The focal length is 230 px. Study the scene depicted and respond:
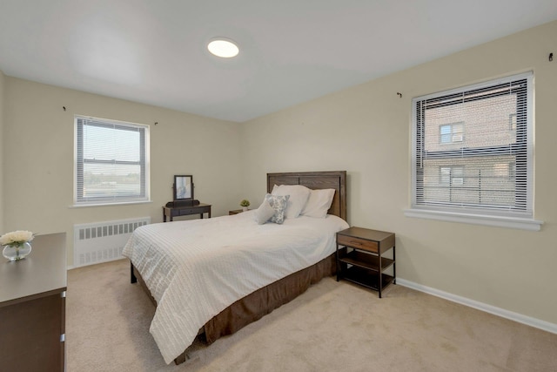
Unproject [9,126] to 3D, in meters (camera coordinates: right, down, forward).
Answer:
(-3.23, -0.71, 2.74)

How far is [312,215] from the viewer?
3.10 meters

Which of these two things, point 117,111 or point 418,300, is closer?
point 418,300

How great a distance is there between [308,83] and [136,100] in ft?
8.75

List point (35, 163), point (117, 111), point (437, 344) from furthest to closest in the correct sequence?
point (117, 111)
point (35, 163)
point (437, 344)

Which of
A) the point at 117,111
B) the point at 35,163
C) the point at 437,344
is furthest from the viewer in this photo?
the point at 117,111

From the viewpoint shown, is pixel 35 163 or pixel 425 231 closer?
pixel 425 231

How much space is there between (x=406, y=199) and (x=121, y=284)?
11.3 feet

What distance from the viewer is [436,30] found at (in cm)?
190

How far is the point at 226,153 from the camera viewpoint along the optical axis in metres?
4.85

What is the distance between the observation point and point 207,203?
4516 mm

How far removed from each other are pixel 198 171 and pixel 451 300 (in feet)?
13.6

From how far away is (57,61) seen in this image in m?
2.37

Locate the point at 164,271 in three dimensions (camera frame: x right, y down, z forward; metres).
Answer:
(-0.87, 0.65, 1.74)

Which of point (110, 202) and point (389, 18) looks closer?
point (389, 18)

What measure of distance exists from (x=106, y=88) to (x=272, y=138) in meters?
2.55

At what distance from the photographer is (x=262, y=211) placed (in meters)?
2.85

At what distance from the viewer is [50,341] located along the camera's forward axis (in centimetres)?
102

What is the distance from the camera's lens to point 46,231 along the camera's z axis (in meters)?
2.98

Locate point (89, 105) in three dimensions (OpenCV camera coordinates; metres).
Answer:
(-2.69, -1.14, 3.24)

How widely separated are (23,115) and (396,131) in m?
4.53

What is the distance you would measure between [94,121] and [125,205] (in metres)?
1.31

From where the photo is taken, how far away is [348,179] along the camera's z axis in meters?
3.13
